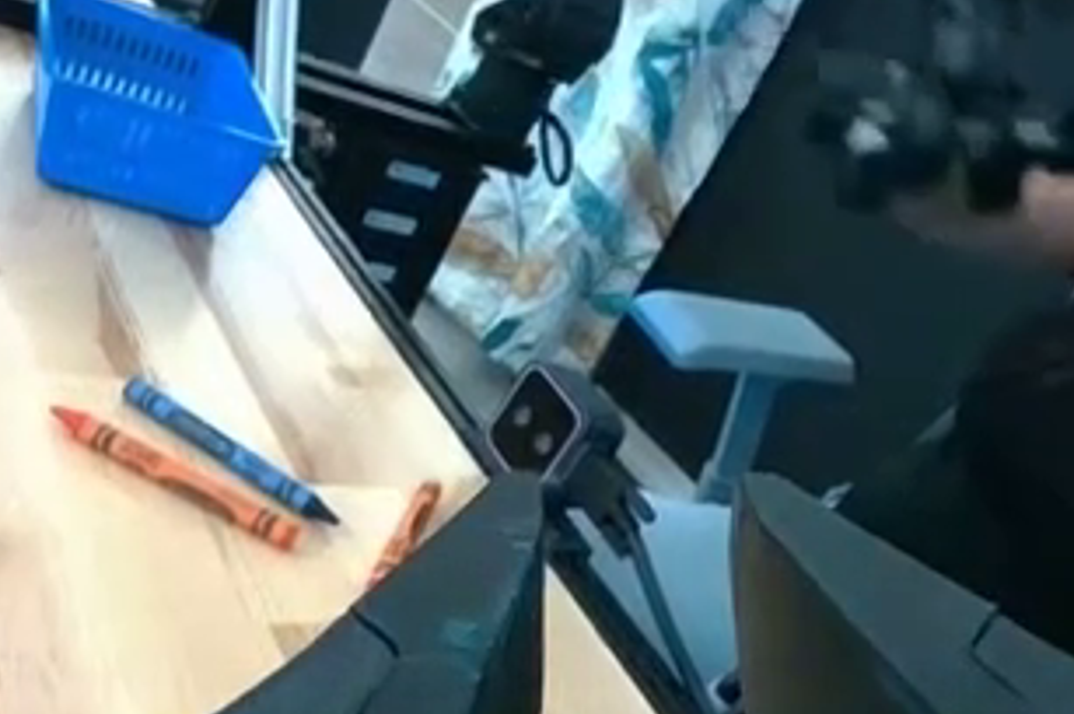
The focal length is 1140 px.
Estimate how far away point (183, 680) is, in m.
0.317
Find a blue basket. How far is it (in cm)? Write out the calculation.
Location: (155, 131)
Opposite edges: (36, 77), (282, 147)
Size in the image = √((282 − 36)² + (147 − 77)²) = 256 px
Actual size ≈ 11.2 cm
Distance from the camera = focal length × actual size / size in the image = 1140 × 11.2 / 256 = 49.9 cm
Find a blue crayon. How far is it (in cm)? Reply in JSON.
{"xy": [145, 397], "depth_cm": 41.8}
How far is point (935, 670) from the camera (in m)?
0.067
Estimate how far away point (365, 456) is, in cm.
46.5
